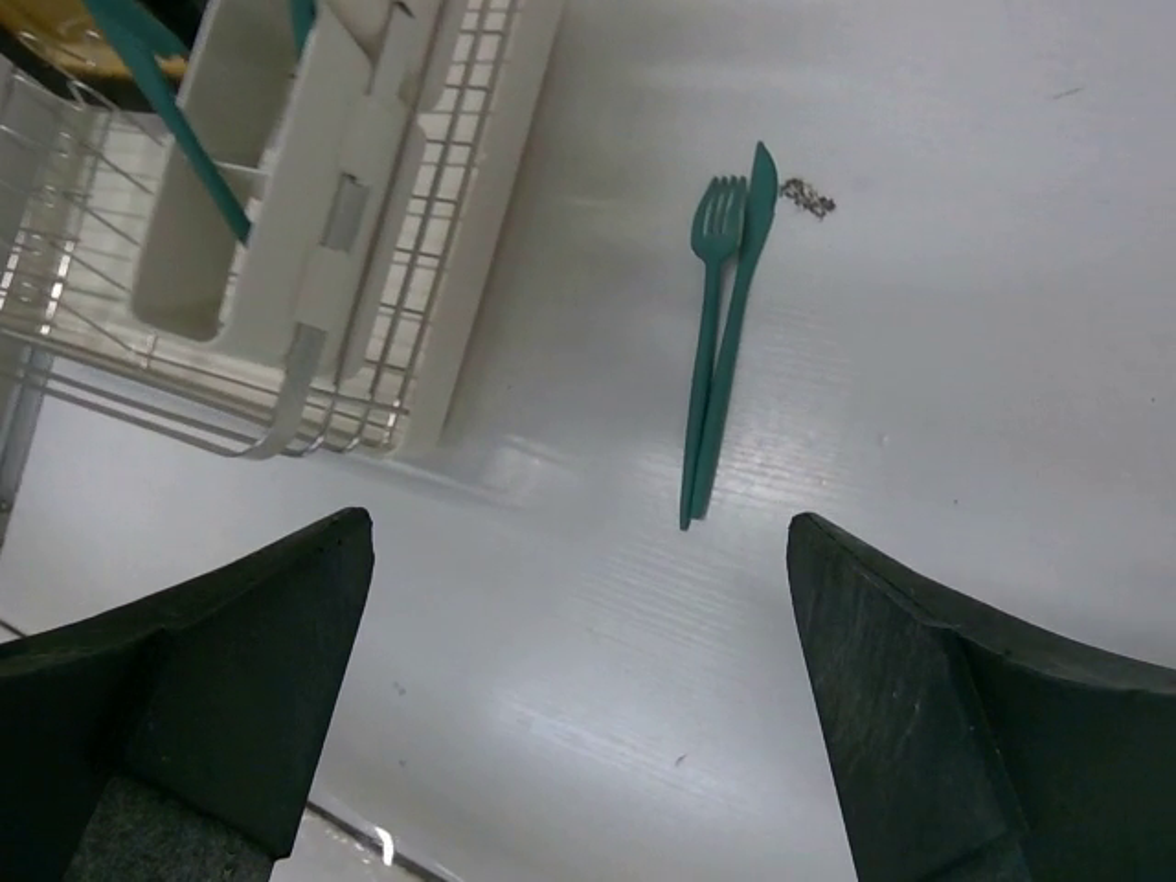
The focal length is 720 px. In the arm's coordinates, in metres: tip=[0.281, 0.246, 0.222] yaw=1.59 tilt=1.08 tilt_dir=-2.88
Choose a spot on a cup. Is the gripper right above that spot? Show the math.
Cup: at (206, 239)
Going straight down, the gripper lands at: (773, 541)
Error right in the picture ≈ -0.169 m
Error up in the picture ≈ 0.107 m
Picture right, in the arm's axes = (cos(yaw), sin(yaw)) = (cos(1.59), sin(1.59)) = (-0.019, 1.000)
Picture up, in the arm's axes = (-sin(yaw), cos(yaw)) = (-1.000, -0.019)
Move = error right × picture right + error up × picture up = -0.169 × (-0.019, 1.000) + 0.107 × (-1.000, -0.019) = (-0.104, -0.171) m
New position = tip + move = (0.281, 0.246) + (-0.104, -0.171) = (0.177, 0.075) m
Length of the move = √((-0.104)² + (-0.171)²) = 0.200 m
Lined up (within 0.02 m)? 0.200 ≥ 0.02, so no
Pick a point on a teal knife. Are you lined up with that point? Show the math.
Teal knife: at (739, 294)
Going straight down, the gripper lands at: (773, 541)
Error right in the picture ≈ -0.012 m
Error up in the picture ≈ 0.118 m
Picture right, in the arm's axes = (cos(yaw), sin(yaw)) = (cos(1.59), sin(1.59)) = (-0.019, 1.000)
Picture up, in the arm's axes = (-sin(yaw), cos(yaw)) = (-1.000, -0.019)
Move = error right × picture right + error up × picture up = -0.012 × (-0.019, 1.000) + 0.118 × (-1.000, -0.019) = (-0.118, -0.014) m
New position = tip + move = (0.281, 0.246) + (-0.118, -0.014) = (0.163, 0.232) m
Length of the move = √((-0.118)² + (-0.014)²) = 0.119 m
Lined up (within 0.02 m)? 0.119 ≥ 0.02, so no
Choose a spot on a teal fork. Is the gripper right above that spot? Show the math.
Teal fork: at (706, 350)
Going straight down, the gripper lands at: (773, 541)
Error right in the picture ≈ -0.029 m
Error up in the picture ≈ 0.093 m
Picture right, in the arm's axes = (cos(yaw), sin(yaw)) = (cos(1.59), sin(1.59)) = (-0.019, 1.000)
Picture up, in the arm's axes = (-sin(yaw), cos(yaw)) = (-1.000, -0.019)
Move = error right × picture right + error up × picture up = -0.029 × (-0.019, 1.000) + 0.093 × (-1.000, -0.019) = (-0.092, -0.031) m
New position = tip + move = (0.281, 0.246) + (-0.092, -0.031) = (0.189, 0.215) m
Length of the move = √((-0.092)² + (-0.031)²) = 0.097 m
Lined up (within 0.02 m)? 0.097 ≥ 0.02, so no
